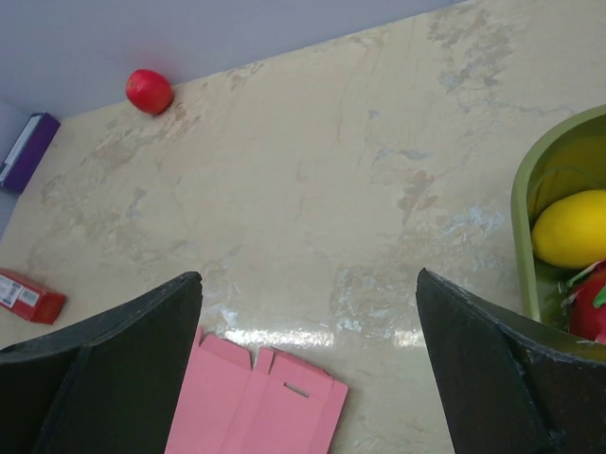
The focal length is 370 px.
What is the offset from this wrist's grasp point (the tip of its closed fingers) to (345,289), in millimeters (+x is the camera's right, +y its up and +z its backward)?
(42, -50, -293)

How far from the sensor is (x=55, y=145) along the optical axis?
81.6cm

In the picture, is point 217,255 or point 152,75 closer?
point 217,255

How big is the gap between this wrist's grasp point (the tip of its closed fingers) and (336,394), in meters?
0.287

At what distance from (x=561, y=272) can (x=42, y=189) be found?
90.6 centimetres

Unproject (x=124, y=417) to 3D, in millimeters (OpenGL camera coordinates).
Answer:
(-45, -44, -88)

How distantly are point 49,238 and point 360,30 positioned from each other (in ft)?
2.199

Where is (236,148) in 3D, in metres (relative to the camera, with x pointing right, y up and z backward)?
(-0.120, 0.135, -0.601)

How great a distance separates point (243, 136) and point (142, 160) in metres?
0.213

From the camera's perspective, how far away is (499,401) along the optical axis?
83 millimetres

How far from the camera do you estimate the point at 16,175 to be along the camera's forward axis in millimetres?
775

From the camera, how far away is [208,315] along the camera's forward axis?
497mm

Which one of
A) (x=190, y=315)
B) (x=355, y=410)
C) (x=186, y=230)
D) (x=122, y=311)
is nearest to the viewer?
(x=122, y=311)

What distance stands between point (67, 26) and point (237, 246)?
500 mm

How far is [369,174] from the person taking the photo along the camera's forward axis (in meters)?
0.491

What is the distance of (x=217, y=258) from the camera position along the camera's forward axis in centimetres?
52.9

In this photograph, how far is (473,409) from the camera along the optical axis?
9.6 centimetres

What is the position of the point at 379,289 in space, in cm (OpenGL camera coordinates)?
(7.9, -6.6, -42.7)

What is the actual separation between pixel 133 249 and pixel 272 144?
0.279m

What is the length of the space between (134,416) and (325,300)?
1.180 feet

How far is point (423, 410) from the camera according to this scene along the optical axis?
0.364 metres

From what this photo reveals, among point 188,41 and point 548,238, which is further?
point 188,41

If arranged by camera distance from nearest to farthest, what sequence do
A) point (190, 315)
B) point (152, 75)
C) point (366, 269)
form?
point (190, 315) < point (366, 269) < point (152, 75)

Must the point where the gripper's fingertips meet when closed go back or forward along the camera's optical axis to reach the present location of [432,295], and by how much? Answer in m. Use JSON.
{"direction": "back", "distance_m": 0.021}

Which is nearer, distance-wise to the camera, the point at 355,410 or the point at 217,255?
the point at 355,410

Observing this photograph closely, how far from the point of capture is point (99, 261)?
0.616 metres

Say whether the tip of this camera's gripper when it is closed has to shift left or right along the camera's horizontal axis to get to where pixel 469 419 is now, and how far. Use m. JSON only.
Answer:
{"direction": "right", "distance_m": 0.044}
